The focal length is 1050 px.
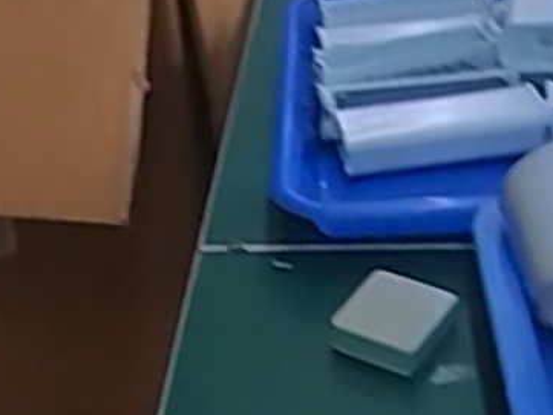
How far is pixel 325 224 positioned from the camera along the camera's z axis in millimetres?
478

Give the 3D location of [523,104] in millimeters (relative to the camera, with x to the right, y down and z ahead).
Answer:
(123, -51, 522)

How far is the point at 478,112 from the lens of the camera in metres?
0.525

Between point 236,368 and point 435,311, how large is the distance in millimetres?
85

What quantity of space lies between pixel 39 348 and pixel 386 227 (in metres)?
0.405

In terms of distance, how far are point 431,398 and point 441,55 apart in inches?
9.55

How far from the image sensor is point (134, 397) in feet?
2.530

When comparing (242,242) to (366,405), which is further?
(242,242)

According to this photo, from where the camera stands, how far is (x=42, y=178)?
1.926ft

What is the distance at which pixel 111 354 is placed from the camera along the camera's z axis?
2.543 ft

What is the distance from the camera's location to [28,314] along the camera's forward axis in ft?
2.620

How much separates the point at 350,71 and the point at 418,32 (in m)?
0.065

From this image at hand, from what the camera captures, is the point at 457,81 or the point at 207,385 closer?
the point at 207,385

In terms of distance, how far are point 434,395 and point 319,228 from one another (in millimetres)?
107

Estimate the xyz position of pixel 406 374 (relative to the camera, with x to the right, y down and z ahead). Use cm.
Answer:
(5.1, 6.5, 40.9)

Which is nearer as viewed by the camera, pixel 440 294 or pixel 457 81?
pixel 440 294

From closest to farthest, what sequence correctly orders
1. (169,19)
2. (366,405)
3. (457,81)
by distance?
1. (366,405)
2. (457,81)
3. (169,19)

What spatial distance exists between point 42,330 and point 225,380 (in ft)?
1.355

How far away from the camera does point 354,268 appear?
0.469 metres

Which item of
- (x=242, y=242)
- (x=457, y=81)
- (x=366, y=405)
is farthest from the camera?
(x=457, y=81)

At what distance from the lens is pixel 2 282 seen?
802 mm

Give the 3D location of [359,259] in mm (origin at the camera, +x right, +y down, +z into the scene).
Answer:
(37, 23, 472)

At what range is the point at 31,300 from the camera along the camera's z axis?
31.31 inches
